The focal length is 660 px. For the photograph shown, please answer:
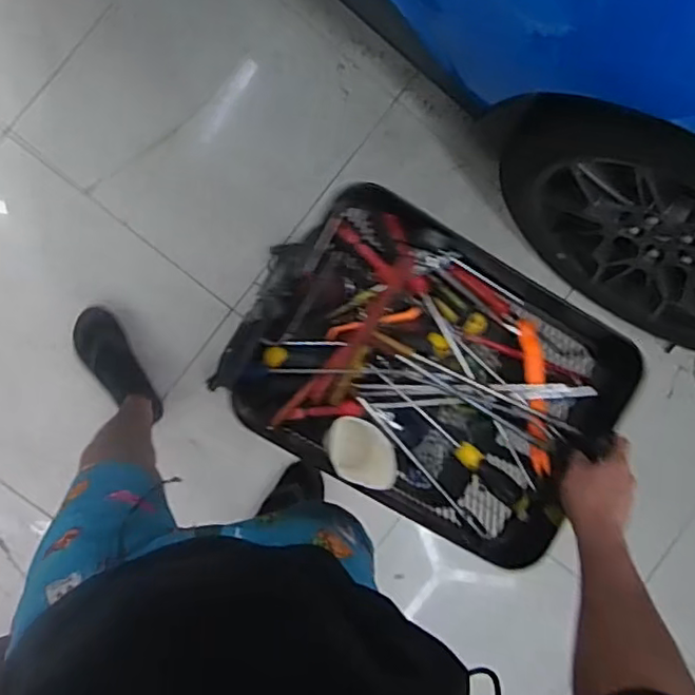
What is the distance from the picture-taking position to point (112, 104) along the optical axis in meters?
1.478

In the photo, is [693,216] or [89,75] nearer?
[693,216]

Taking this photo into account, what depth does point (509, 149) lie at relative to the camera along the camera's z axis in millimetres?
1336

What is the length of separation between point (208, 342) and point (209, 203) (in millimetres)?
326

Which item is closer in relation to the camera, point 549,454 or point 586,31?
point 549,454

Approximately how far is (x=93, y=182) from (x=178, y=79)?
310 millimetres

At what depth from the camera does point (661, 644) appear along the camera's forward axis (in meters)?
0.554

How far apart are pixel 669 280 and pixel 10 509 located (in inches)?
57.49

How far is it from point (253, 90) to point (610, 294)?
0.927 m

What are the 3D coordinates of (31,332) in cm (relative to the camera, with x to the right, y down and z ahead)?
(-71.0, -3.3, 143.8)

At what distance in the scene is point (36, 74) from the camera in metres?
1.425

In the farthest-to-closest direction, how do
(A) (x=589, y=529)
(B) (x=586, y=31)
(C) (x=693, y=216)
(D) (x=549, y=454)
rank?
1. (B) (x=586, y=31)
2. (C) (x=693, y=216)
3. (D) (x=549, y=454)
4. (A) (x=589, y=529)

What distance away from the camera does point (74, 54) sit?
146.0 centimetres

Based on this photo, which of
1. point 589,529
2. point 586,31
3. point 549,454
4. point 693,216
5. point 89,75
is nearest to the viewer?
point 589,529

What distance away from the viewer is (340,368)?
0.797 metres

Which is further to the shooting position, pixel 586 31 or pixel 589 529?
pixel 586 31

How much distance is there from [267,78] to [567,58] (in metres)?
0.644

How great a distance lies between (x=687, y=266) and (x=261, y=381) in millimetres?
925

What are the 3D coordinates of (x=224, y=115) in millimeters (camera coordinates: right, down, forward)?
(-284, -531, 1515)

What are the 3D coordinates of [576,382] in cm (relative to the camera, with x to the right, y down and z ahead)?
(28.4, 4.4, 84.3)

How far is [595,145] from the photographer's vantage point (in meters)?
1.173

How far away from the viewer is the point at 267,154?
151.1 centimetres

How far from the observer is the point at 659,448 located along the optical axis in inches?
70.93
